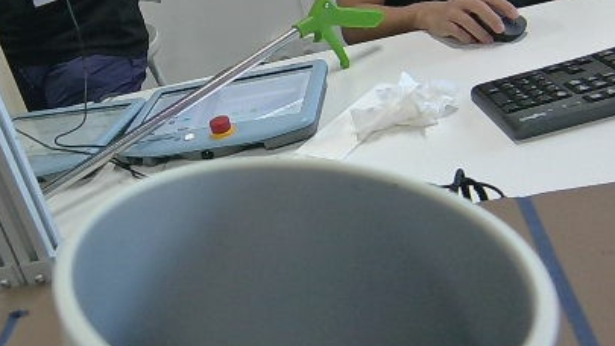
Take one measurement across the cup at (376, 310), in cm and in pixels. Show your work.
Actual size: about 8.1 cm
Edge pixels: (58, 310), (558, 310)
Size in the image = 558 - 58 = 500 px
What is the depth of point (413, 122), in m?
0.88
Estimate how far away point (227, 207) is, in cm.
15.6
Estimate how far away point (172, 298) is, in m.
0.15
